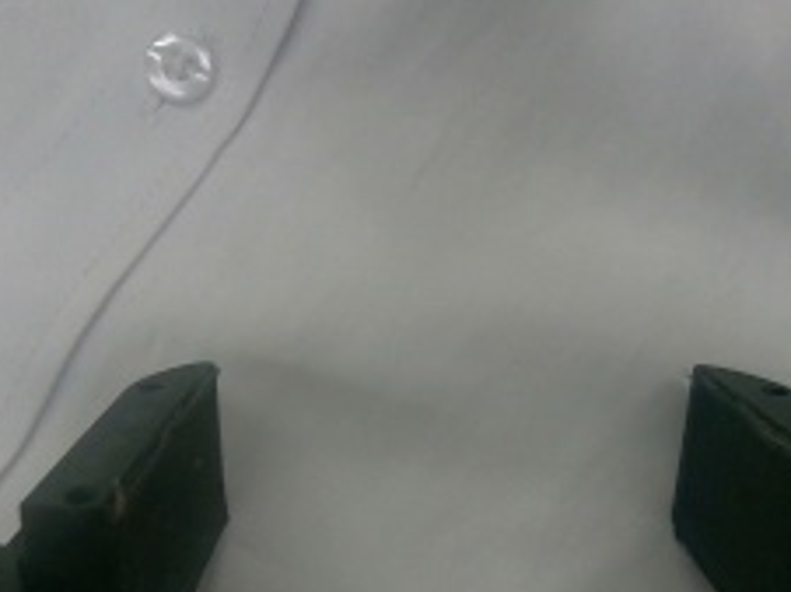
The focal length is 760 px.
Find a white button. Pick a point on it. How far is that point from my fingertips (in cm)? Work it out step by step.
Where the fingertips would meet: at (440, 409), depth ~ 11.2 cm
White button: at (176, 57), depth ~ 12.5 cm
Forward = object depth - fingertip depth = 12.5 - 11.2 = 1.3 cm
Right of the fingertips ~ -4.2 cm
Down from the fingertips ~ -5.7 cm
Total distance = sqrt(forward**2 + right**2 + down**2) = sqrt(1.3**2 + (-4.2)**2 + (-5.7)**2) = 7.2 cm
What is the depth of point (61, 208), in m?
0.119
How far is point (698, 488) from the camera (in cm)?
8.7
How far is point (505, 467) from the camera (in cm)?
10.9
